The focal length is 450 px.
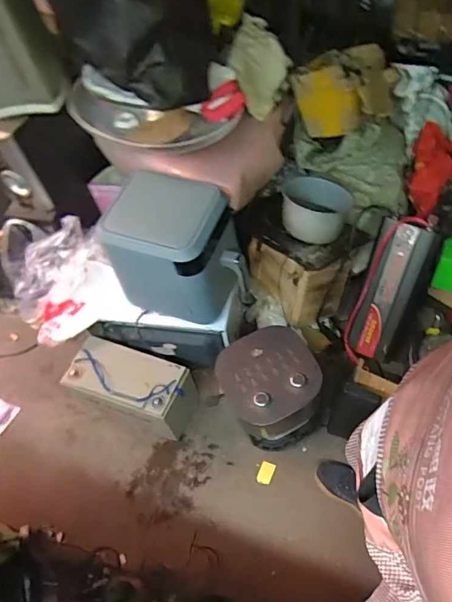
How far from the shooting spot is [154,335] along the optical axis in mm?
1489

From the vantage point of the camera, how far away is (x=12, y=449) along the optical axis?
1585 millimetres

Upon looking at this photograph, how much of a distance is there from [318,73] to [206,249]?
67.1 cm

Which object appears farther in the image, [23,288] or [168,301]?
[23,288]

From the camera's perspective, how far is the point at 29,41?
131.6 cm

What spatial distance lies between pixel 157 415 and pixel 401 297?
85.7cm

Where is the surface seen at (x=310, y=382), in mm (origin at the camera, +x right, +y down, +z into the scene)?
(234, 228, 1203)

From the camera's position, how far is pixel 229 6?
1.538m

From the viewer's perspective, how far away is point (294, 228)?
1.415 meters

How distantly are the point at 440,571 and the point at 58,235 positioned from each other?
1452 millimetres

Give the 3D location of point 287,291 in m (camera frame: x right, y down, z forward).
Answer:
(0.214, -0.017, 1.508)

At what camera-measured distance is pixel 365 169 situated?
1548 mm

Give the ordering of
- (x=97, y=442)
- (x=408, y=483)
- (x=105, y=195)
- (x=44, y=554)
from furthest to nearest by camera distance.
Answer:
(x=105, y=195), (x=97, y=442), (x=44, y=554), (x=408, y=483)

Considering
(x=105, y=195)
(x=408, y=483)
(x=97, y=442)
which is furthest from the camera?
(x=105, y=195)

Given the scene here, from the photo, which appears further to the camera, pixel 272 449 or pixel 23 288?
pixel 23 288

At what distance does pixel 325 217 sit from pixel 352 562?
1028 mm

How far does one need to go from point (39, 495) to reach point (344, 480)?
37.56 inches

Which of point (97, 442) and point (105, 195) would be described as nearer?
point (97, 442)

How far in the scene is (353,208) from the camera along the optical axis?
1.490 meters

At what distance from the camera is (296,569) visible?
1201 millimetres

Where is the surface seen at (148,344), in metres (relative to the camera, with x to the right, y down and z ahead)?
(-0.231, 0.158, 1.518)

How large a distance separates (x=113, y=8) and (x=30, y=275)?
0.759 meters

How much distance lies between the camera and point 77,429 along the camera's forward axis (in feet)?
5.025
